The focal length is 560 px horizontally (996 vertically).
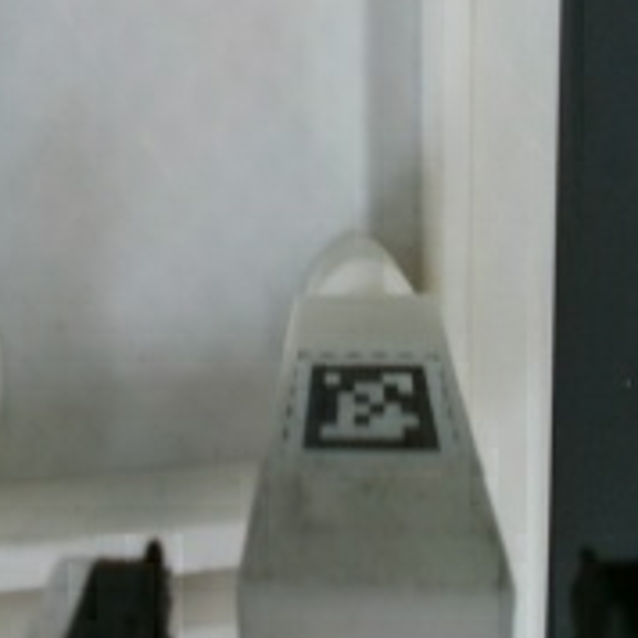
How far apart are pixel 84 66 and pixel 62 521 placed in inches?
2.67

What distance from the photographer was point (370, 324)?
10.9cm

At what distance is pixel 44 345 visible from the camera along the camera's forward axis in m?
0.161

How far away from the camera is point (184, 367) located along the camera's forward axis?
0.536 feet

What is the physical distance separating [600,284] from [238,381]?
0.109 meters

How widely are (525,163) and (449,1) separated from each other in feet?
0.092

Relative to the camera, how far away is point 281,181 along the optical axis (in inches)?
6.23

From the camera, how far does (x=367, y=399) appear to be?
8.5 cm

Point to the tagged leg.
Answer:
(374, 442)

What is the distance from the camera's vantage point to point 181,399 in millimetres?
165

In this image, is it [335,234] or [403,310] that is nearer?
[403,310]

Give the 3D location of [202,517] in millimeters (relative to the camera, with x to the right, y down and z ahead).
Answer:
(-30, 29, 148)

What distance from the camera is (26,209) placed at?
15.6 cm

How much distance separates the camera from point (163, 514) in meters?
0.150

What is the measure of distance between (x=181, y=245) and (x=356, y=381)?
0.085 meters

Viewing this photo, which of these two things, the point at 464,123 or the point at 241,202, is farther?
the point at 241,202

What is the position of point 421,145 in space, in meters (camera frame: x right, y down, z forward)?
(0.028, -0.027, 0.156)

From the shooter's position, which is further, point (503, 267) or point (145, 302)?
point (145, 302)
